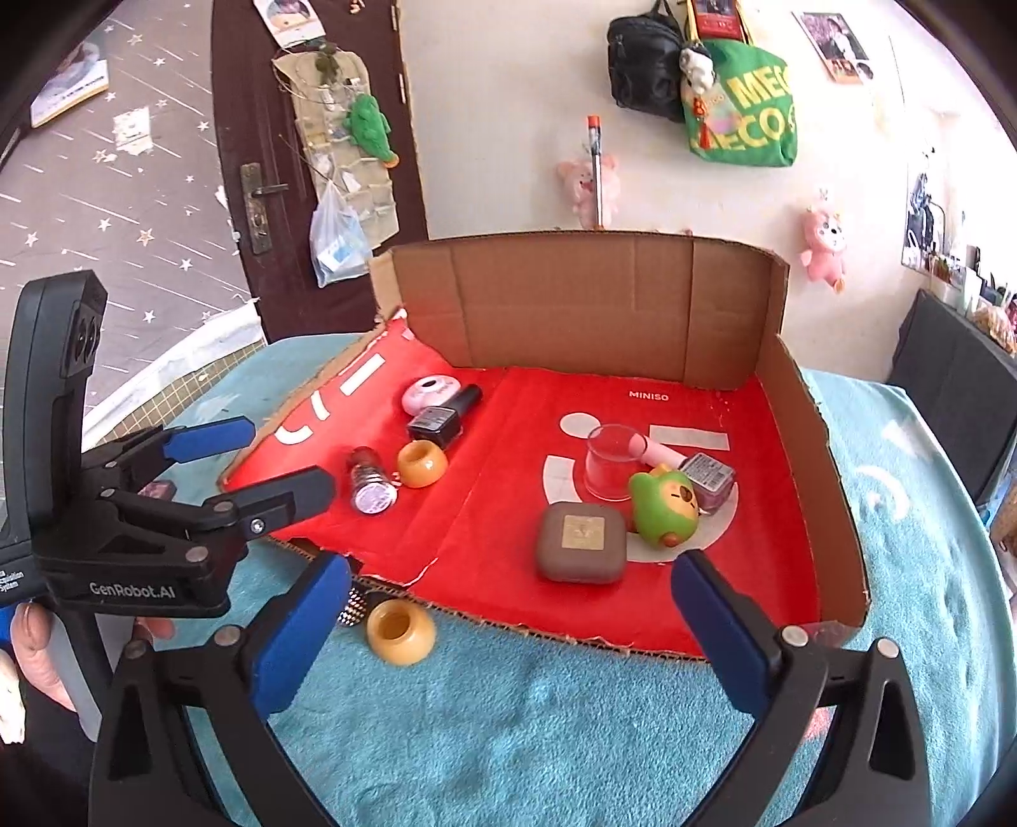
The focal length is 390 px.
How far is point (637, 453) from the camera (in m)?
0.23
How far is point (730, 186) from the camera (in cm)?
84.1
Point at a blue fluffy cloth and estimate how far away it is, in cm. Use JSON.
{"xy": [573, 732], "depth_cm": 13.9}
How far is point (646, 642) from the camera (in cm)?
16.3
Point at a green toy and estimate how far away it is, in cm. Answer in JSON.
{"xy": [665, 513], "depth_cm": 19.2}
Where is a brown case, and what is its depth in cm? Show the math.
Location: (580, 542)
Opposite edges: (537, 541), (625, 545)
Apparent size = √((625 - 537)² + (545 - 541)²) = 88 px
True size ≈ 4.7 cm
Distance from the camera = focal length · true size / apparent size = 390 · 4.7 / 88 = 20.8 cm
